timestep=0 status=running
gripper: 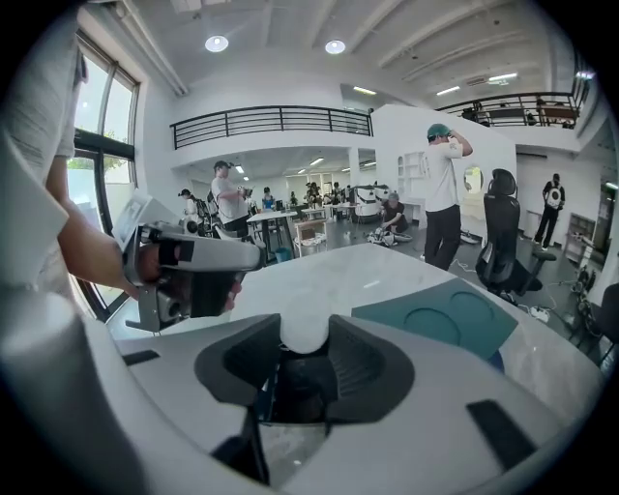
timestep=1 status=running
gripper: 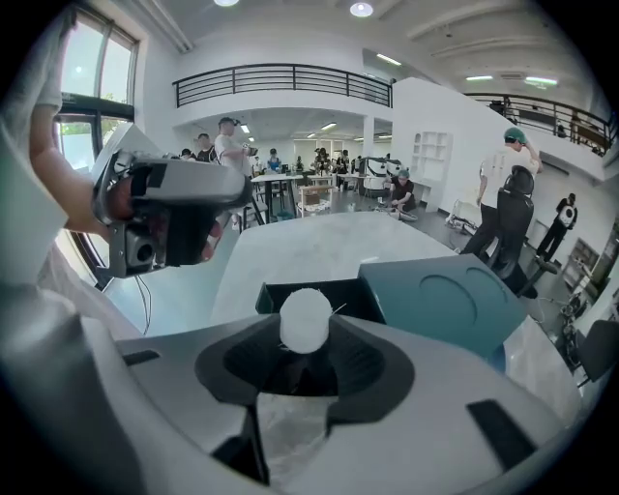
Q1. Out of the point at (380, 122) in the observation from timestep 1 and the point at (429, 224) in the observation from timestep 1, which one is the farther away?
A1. Between the point at (380, 122) in the observation from timestep 1 and the point at (429, 224) in the observation from timestep 1, the one lying at greater depth is the point at (380, 122) in the observation from timestep 1.

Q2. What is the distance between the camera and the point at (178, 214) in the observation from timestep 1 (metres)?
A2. The distance from the camera to the point at (178, 214) in the observation from timestep 1 is 0.10 metres.

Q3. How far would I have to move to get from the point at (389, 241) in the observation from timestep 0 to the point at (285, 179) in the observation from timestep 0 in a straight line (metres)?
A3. Straight-line distance, the point at (389, 241) in the observation from timestep 0 to the point at (285, 179) in the observation from timestep 0: 4.22 metres.

